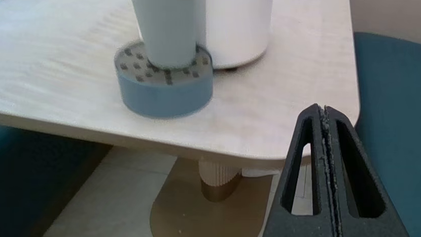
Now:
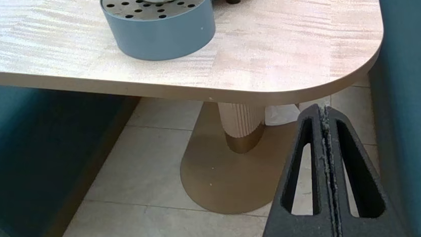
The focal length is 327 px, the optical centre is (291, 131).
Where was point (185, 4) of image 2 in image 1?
[191, 73]
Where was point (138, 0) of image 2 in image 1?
[149, 65]
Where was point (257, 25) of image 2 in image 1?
[250, 95]
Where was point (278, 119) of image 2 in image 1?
[255, 171]
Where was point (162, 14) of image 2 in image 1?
[169, 81]
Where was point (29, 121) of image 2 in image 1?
[6, 152]
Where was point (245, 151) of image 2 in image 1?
[219, 201]
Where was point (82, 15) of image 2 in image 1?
[91, 68]
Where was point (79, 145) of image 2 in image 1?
[51, 180]
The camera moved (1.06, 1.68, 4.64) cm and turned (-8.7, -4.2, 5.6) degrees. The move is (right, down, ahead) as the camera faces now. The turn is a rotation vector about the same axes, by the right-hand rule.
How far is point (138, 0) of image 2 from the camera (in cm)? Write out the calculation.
Match in image 1: (149, 65)
Lens distortion: small
Without the rotation = (149, 65) rotated by (8.7, 4.2, -5.6) degrees = (164, 28)
Disparity in y = 28 − 0 = 28 px
Pixels from centre = 28 − 131 = -103 px
Depth = (focal length × move down − pixels from centre × move ahead) / disparity = (327 × 1.68 − (-103) × 4.64) / 28 = (549.36 − (-477.92)) / 28 = 1027.28 / 28 = 36.7 cm
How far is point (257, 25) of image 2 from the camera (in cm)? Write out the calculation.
Match in image 1: (250, 95)
Lens distortion: small
Without the rotation = (250, 95) rotated by (8.7, 4.2, -5.6) degrees = (268, 47)
Disparity in y = 47 − 25 = 22 px
Pixels from centre = 47 − 131 = -84 px
Depth = (focal length × move down − pixels from centre × move ahead) / disparity = (327 × 1.68 − (-84) × 4.64) / 22 = (549.36 − (-389.76)) / 22 = 939.12 / 22 = 42.7 cm
